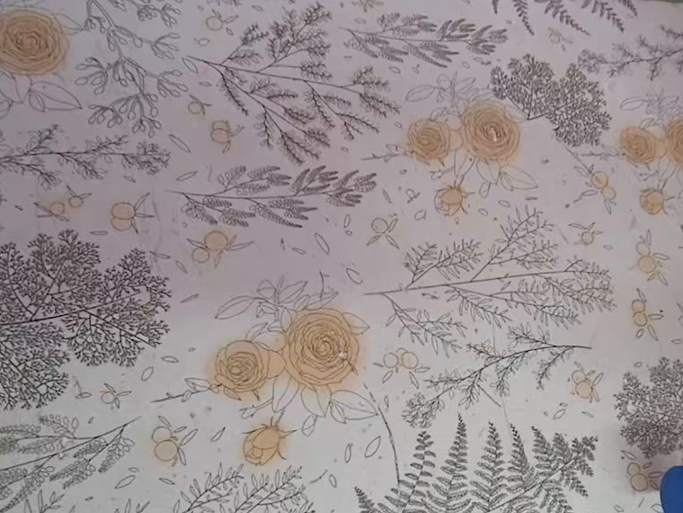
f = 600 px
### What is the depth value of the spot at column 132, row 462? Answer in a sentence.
From where the picture was taken, the spot at column 132, row 462 is about 0.307 metres away.

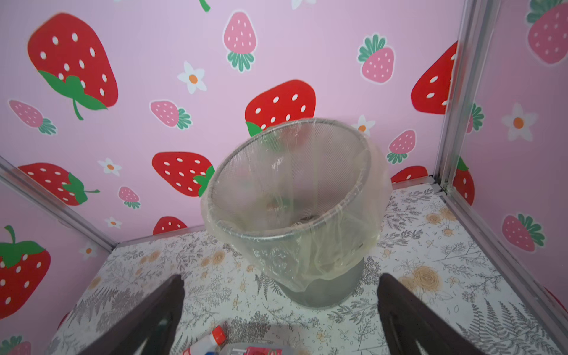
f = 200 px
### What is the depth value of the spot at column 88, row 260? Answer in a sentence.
From where the picture was taken, the spot at column 88, row 260 is about 0.739 metres away.

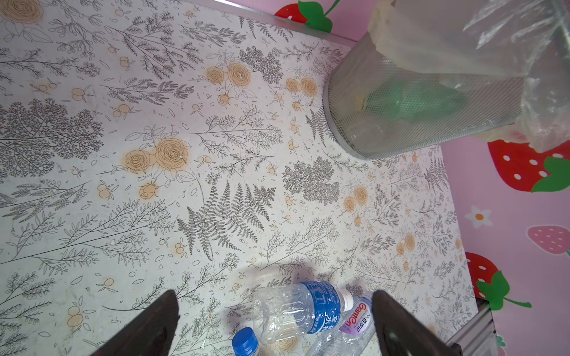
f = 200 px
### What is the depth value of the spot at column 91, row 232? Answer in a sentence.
From where the picture was taken, the spot at column 91, row 232 is about 0.231 metres away.

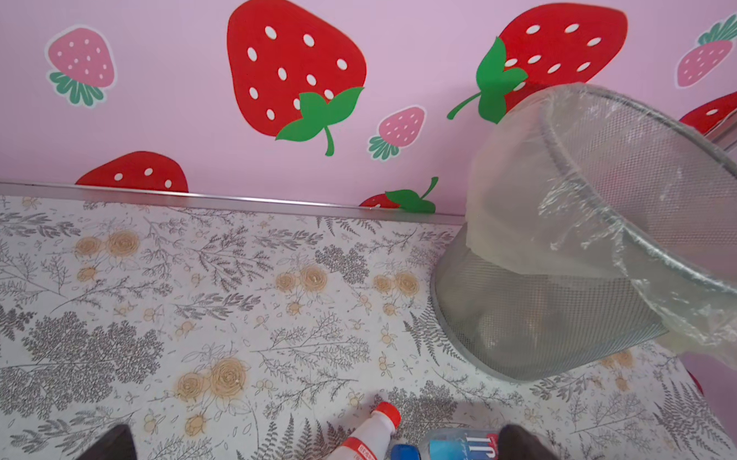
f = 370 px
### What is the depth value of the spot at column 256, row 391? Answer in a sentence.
From where the picture was taken, the spot at column 256, row 391 is about 0.413 metres away.

